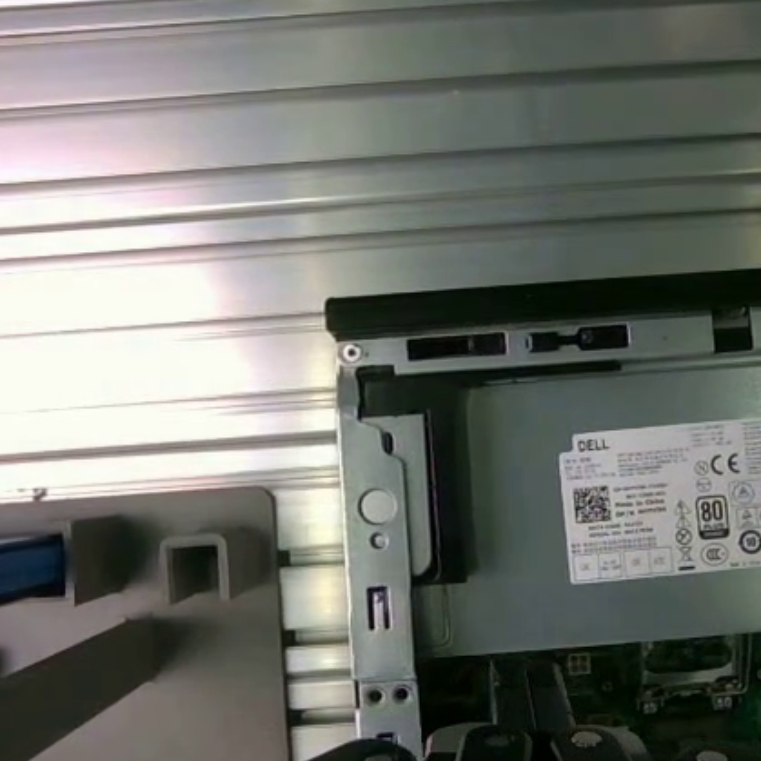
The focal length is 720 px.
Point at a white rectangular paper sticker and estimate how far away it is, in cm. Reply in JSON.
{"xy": [727, 494], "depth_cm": 20.5}
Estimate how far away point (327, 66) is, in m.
0.373
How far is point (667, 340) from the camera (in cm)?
19.7
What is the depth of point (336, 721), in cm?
35.6
